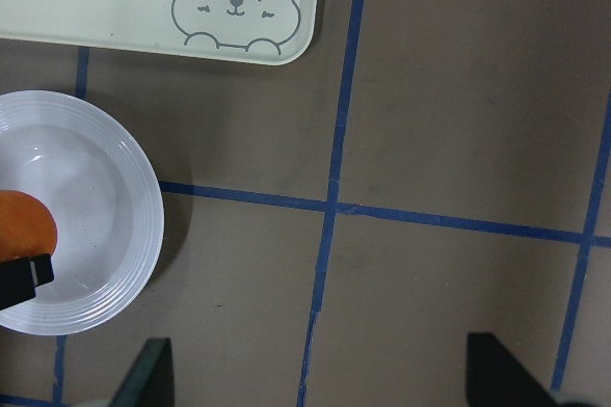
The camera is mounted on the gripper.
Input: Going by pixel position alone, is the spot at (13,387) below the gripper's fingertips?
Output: Yes
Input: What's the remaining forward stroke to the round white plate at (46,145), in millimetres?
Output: 287 millimeters
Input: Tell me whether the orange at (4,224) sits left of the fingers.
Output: Yes
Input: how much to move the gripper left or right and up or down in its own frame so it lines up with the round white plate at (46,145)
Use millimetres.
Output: Left 227 millimeters, up 50 millimeters
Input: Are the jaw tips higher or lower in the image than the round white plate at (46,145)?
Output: Lower
